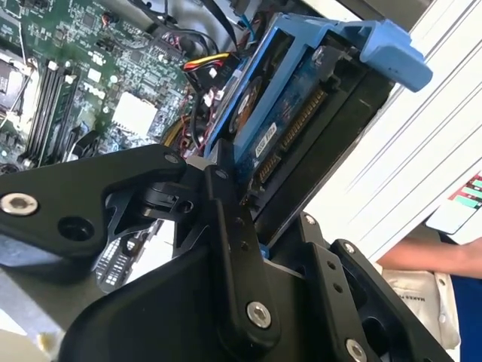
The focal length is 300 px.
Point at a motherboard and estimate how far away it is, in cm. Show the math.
Position in the image: (114, 82)
Opposite edges: (38, 79), (182, 55)
Apparent span = √((182 - 38)² + (79 - 55)²) = 146 px
Physical span ≈ 17.5 cm
Depth = focal length · physical span / apparent span = 300 · 17.5 / 146 = 36.0 cm
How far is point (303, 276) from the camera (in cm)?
9.4
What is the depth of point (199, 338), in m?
0.061
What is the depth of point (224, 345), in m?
0.062
